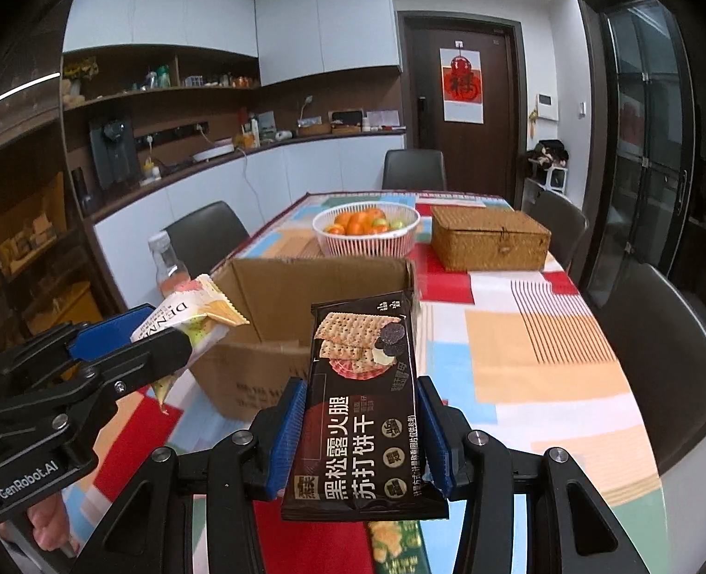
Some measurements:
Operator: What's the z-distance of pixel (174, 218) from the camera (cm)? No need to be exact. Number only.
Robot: 105
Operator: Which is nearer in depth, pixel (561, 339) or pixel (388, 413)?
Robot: pixel (388, 413)
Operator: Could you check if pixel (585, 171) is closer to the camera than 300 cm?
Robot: Yes.
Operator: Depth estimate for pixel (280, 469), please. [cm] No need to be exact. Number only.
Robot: 7
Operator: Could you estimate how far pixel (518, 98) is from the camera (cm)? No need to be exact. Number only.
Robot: 160
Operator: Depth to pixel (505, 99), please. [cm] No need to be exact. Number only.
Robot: 174
